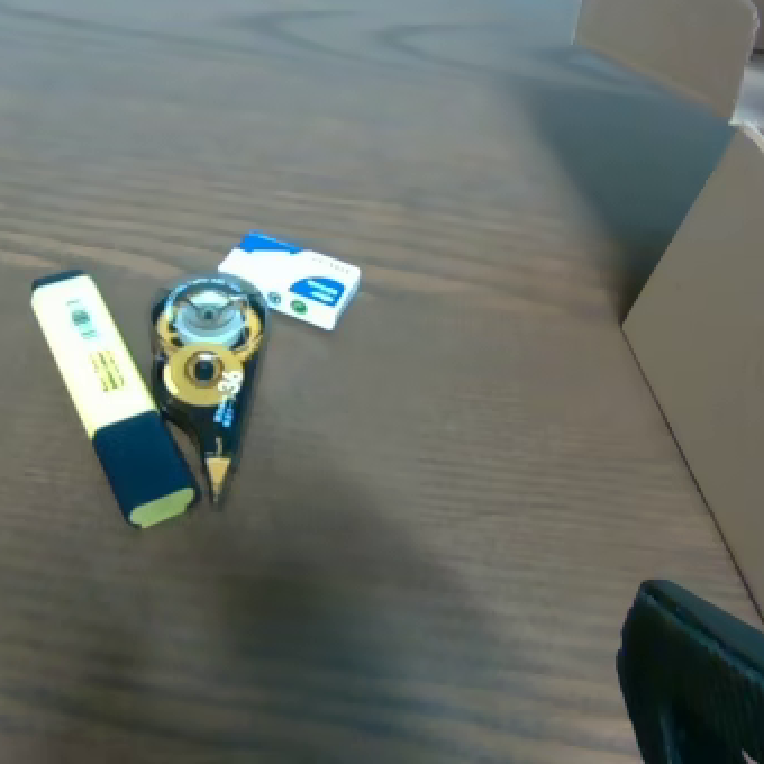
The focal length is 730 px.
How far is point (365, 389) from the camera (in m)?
0.283
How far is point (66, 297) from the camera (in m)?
0.283
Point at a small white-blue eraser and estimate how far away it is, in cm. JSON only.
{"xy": [308, 282], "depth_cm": 30.0}
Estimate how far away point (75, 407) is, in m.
0.268
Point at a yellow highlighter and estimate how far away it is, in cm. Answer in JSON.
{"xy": [153, 486], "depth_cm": 23.2}
